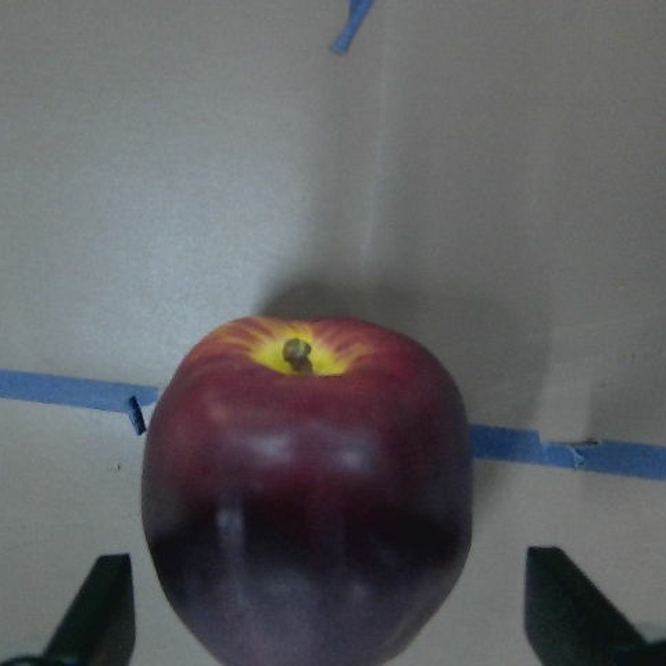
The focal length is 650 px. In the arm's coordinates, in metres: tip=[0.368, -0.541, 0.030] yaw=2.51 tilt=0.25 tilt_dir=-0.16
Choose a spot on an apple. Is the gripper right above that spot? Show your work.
Apple: at (307, 465)
Going straight down, the gripper lands at: (325, 565)
Error right in the image ≈ 0.001 m
Error up in the image ≈ 0.041 m
Image right, in the arm's axes = (cos(yaw), sin(yaw)) = (cos(2.51), sin(2.51)) = (-0.807, 0.590)
Image up, in the arm's axes = (-sin(yaw), cos(yaw)) = (-0.590, -0.807)
Move = error right × image right + error up × image up = 0.001 × (-0.807, 0.590) + 0.041 × (-0.590, -0.807) = (-0.025, -0.032) m
Target = tip + move = (0.368, -0.541) + (-0.025, -0.032) = (0.343, -0.573) m
Length of the move = √((-0.025)² + (-0.032)²) = 0.041 m
Lined up (within 0.02 m)? 0.041 ≥ 0.02, so no
